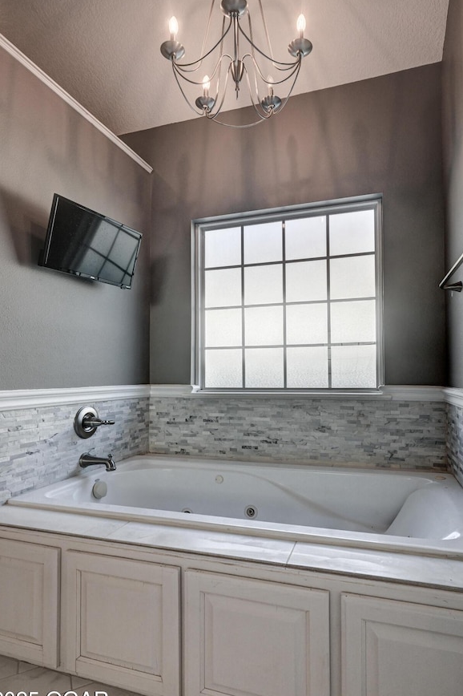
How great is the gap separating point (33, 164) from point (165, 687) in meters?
2.21

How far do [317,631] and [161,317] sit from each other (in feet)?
7.19

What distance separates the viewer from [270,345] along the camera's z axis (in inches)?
108

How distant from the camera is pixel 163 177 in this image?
2.98m

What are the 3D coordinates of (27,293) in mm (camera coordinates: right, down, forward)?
(-965, -260, 1962)

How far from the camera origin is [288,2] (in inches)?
81.0

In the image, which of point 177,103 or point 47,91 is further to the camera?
point 177,103

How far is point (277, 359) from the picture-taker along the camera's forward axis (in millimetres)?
2714

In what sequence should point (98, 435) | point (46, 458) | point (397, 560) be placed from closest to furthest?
point (397, 560)
point (46, 458)
point (98, 435)

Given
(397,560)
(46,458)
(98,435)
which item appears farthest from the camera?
(98,435)

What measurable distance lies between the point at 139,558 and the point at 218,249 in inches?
82.1

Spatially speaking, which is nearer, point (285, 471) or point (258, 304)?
point (285, 471)

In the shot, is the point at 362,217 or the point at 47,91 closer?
the point at 47,91

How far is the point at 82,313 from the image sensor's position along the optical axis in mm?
2326

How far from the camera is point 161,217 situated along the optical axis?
9.78 ft

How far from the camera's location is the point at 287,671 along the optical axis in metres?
1.19

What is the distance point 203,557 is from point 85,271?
5.04 feet

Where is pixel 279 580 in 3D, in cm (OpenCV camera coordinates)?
(14, 68, 121)

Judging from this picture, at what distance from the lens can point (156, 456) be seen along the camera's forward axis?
2735 millimetres

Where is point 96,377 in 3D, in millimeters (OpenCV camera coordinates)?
(-790, 171, 2424)

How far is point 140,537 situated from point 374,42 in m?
2.72

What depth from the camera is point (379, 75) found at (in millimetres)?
2476

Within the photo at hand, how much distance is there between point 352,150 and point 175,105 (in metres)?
1.21
